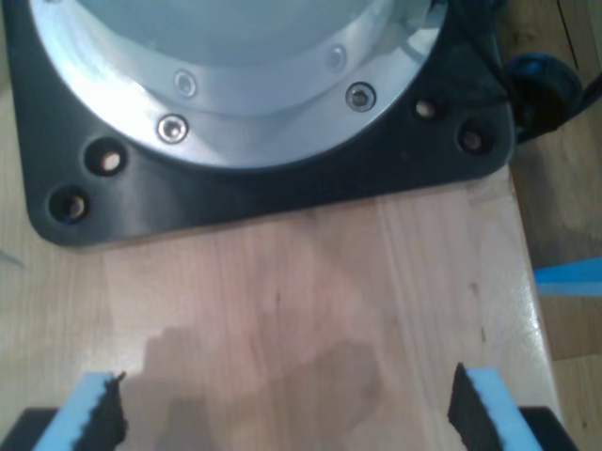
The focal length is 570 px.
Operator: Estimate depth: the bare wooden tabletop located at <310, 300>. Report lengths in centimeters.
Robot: The bare wooden tabletop located at <310, 300> lies at roughly 17.2 cm from the camera.
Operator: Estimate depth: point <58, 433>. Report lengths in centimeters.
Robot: Point <58, 433> lies at roughly 10.5 cm from the camera.
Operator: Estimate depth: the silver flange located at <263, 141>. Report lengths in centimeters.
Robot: The silver flange located at <263, 141> lies at roughly 15.2 cm from the camera.
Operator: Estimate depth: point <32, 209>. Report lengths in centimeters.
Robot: Point <32, 209> lies at roughly 16.8 cm from the camera.
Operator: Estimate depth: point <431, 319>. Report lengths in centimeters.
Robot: Point <431, 319> lies at roughly 17.3 cm from the camera.
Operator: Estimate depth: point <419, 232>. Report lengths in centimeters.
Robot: Point <419, 232> lies at roughly 17.5 cm from the camera.
